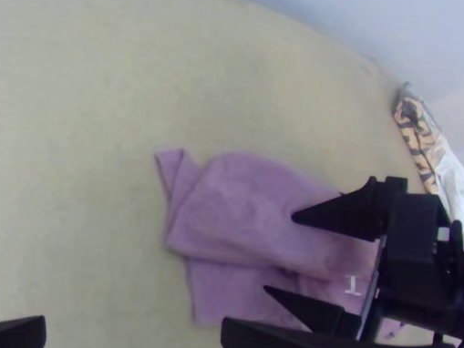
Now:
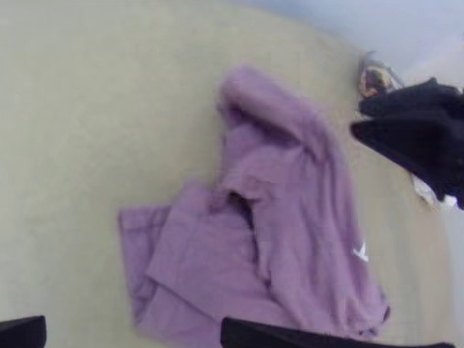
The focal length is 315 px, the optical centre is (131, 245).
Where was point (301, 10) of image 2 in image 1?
[348, 37]
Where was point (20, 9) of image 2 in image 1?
out of view
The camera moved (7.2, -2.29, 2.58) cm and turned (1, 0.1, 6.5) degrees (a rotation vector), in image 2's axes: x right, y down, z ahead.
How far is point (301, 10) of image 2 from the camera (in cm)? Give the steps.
Match in image 1: (348, 37)
Lens distortion: too large to triangulate
Estimated depth ≈ 39.3 cm
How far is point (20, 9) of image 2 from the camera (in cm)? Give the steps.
Match in image 1: out of view, so can't triangulate
Estimated depth ≈ 26.9 cm
